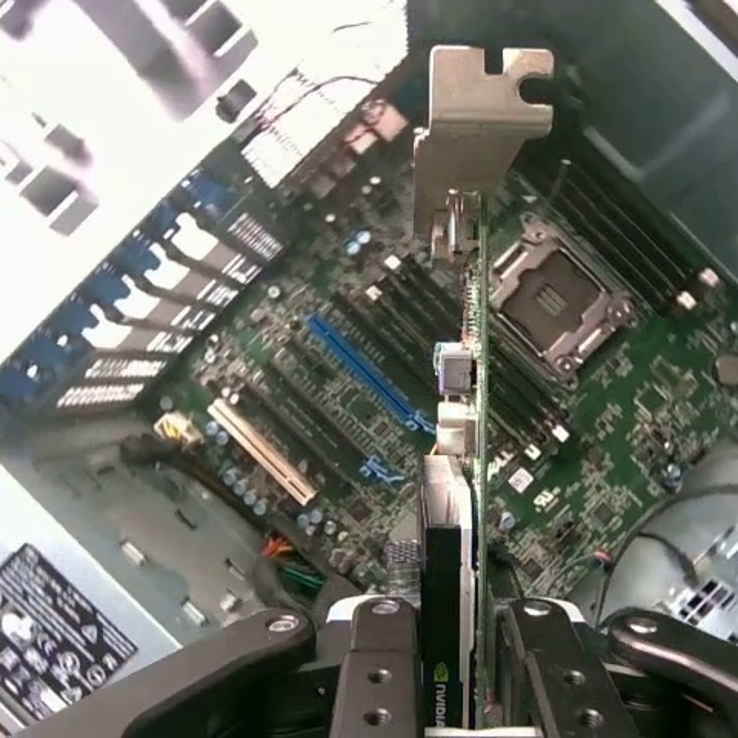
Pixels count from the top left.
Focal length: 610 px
Input: if the fingers only open to 5 cm, is the CPU socket narrow enough for them?
Output: no
Input: Taking the CPU socket as the fixed target, in which direction, right or left, must the motherboard at 305,400 travel within the frame?
Output: right
